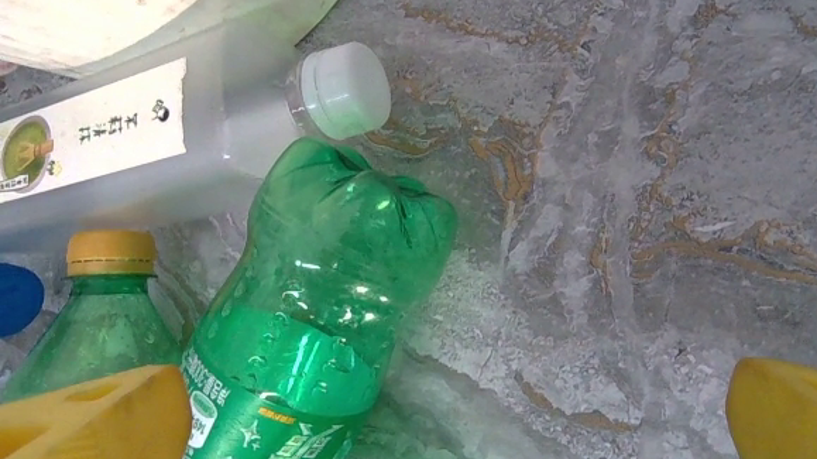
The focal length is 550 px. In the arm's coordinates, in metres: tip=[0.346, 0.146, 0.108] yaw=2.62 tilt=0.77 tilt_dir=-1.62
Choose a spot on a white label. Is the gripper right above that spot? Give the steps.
White label: pixel (120, 124)
Going straight down, the gripper lands at: (574, 351)
Error right in the image ≈ -0.137 m
Error up in the image ≈ 0.077 m
Image right, in the arm's axes = (cos(yaw), sin(yaw)) = (cos(2.62), sin(2.62)) = (-0.867, 0.498)
Image up, in the arm's axes = (-sin(yaw), cos(yaw)) = (-0.498, -0.867)
Move = error right × image right + error up × image up = -0.137 × (-0.867, 0.498) + 0.077 × (-0.498, -0.867) = (0.080, -0.135) m
New position = tip + move = (0.346, 0.146) + (0.080, -0.135) = (0.426, 0.011) m
Distance to move = √(0.080² + (-0.135)²) = 0.157 m
Lined up (within 0.02 m)? 0.157 ≥ 0.02, so no
